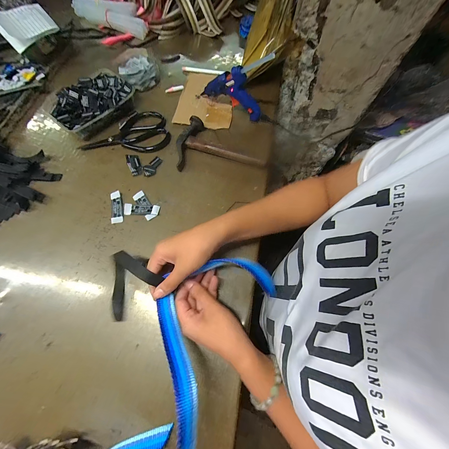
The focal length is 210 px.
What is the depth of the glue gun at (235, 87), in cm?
43.0
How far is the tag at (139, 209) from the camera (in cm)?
39.3
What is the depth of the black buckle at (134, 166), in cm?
42.6
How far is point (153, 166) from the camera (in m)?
0.427
